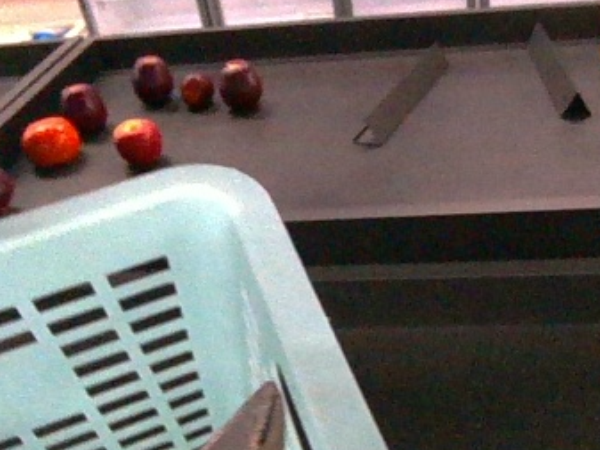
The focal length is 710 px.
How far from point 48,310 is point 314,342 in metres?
0.136

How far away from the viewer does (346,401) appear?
20.1 centimetres

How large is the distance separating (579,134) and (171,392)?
0.876 m

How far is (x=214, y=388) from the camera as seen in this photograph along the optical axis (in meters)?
0.357

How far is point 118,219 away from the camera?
28.9 cm

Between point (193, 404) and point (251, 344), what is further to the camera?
point (193, 404)

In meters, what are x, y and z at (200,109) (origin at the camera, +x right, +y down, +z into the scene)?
(-0.177, -0.209, 1.327)

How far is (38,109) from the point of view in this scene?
1325 mm

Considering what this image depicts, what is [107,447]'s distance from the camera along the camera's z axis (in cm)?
36.6

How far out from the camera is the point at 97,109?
1.303 metres

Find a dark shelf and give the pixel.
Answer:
[501,141]

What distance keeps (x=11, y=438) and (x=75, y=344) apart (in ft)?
0.201

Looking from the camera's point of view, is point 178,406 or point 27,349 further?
point 178,406

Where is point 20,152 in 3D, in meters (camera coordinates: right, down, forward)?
(-0.468, -0.122, 1.270)

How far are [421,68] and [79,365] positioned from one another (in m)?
1.075

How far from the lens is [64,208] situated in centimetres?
29.2

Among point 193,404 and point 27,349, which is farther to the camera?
point 193,404

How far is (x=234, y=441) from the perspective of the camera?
0.275 ft
